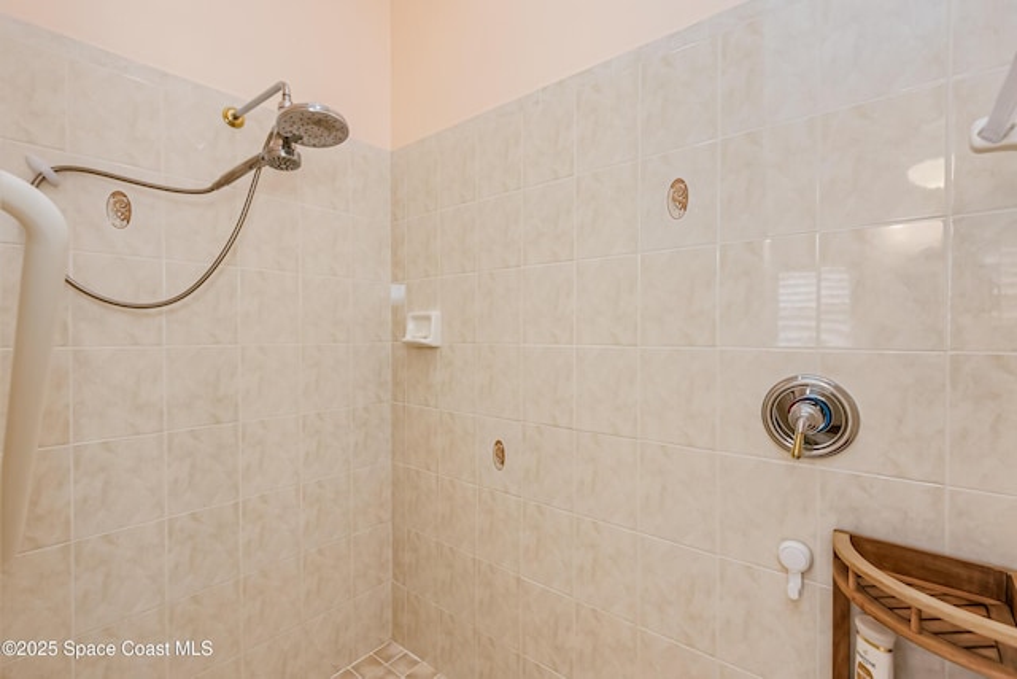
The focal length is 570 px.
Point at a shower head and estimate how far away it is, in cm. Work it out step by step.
Position in the image: (296, 120)
Opposite edges: (224, 108), (348, 132)
Span in the image = sqrt((348 - 224)**2 + (132 - 108)**2) = 126 px
Physical span ~ 24.9 cm
Depth = focal length * physical span / span in the image = 570 * 24.9 / 126 = 112.6 cm
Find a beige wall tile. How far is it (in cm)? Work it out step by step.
Position in the image: (884, 161)
Opposite edges: (820, 228), (944, 91)
Span in the image = sqrt((944 - 820)**2 + (228 - 91)**2) = 185 px
Physical span ~ 28.0 cm
Depth = focal length * physical span / span in the image = 570 * 28.0 / 185 = 86.3 cm
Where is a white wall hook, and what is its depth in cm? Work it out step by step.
Position in the image: (795, 565)
Opposite edges: (793, 541), (796, 600)
Span in the image = sqrt((796 - 793)**2 + (600 - 541)**2) = 59 px
Physical span ~ 9.6 cm
Depth = focal length * physical span / span in the image = 570 * 9.6 / 59 = 92.7 cm
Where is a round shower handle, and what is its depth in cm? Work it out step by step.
Position in the image: (809, 417)
Opposite edges: (763, 404), (857, 428)
Span in the image = sqrt((857 - 763)**2 + (428 - 404)**2) = 97 px
Physical span ~ 15.5 cm
Depth = focal length * physical span / span in the image = 570 * 15.5 / 97 = 91.1 cm
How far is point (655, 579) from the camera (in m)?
1.09
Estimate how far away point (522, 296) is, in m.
1.30
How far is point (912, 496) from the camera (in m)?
0.85
